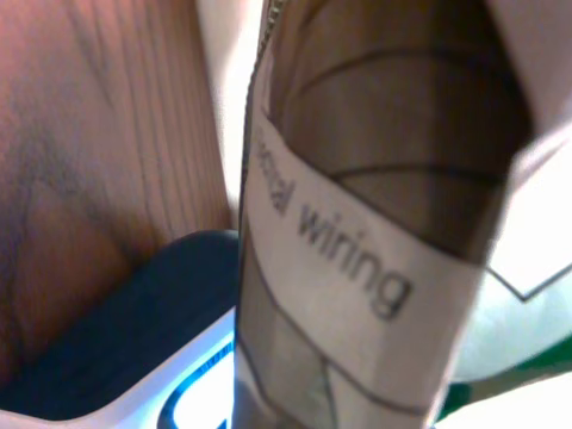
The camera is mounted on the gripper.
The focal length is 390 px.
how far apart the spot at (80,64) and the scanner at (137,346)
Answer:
10.9 centimetres
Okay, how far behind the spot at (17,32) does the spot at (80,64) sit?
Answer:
2.0 centimetres
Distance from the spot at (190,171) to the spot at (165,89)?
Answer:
4.6 centimetres
